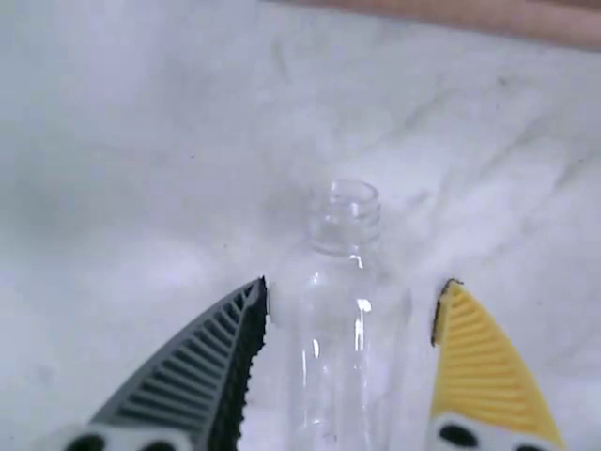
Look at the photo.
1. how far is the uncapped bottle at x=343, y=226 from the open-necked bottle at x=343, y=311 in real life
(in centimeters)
roughly 2.9cm
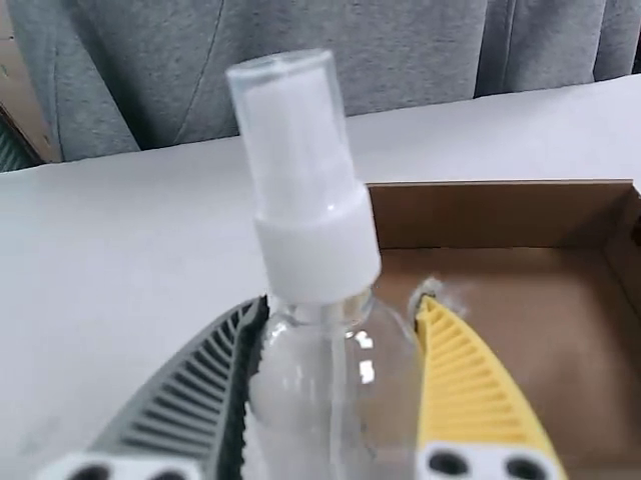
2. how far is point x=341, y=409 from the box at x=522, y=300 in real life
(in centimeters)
roughly 19.7cm
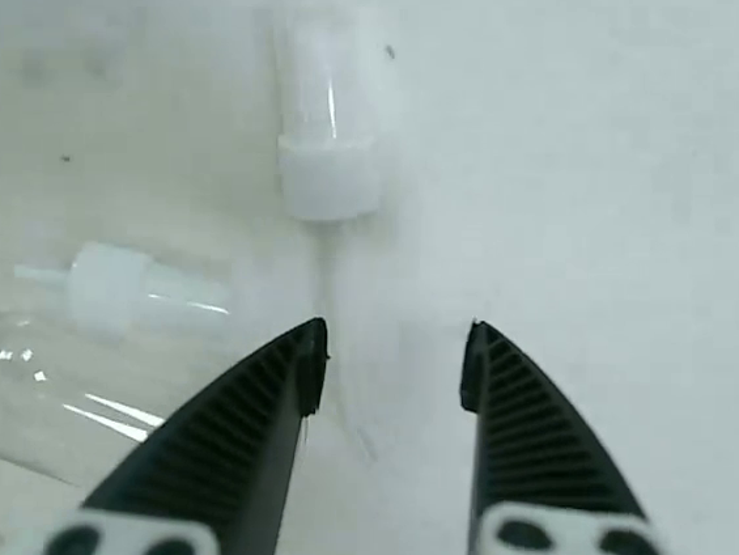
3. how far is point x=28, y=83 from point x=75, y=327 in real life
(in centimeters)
roughly 6.8cm
